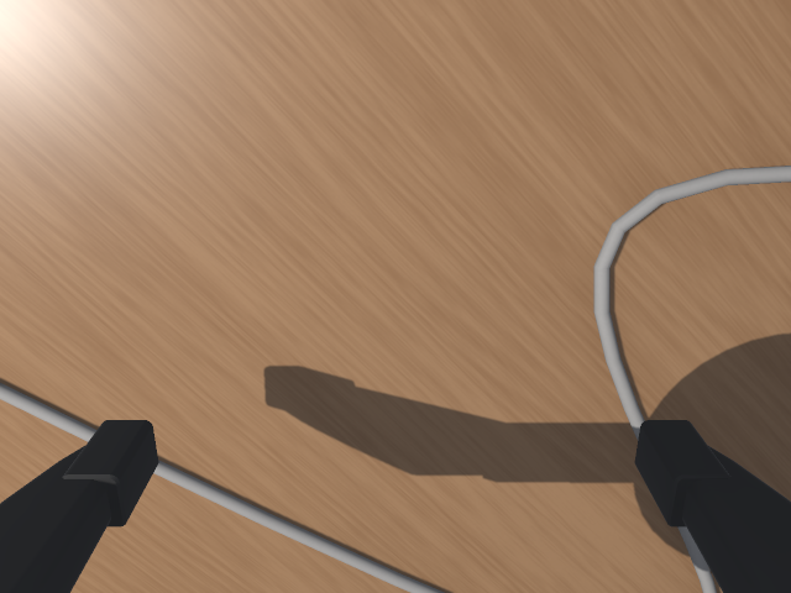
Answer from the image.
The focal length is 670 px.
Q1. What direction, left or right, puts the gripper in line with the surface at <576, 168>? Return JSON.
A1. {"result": "right"}

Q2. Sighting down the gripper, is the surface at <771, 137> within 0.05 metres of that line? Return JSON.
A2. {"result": false}

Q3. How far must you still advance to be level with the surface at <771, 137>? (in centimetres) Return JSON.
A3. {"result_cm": 4.0}

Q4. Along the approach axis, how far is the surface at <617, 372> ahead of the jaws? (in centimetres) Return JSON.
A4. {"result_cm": 3.5}

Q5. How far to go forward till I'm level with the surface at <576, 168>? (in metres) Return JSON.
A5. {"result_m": 0.040}

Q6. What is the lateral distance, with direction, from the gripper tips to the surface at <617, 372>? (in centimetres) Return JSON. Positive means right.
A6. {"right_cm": 5.8}

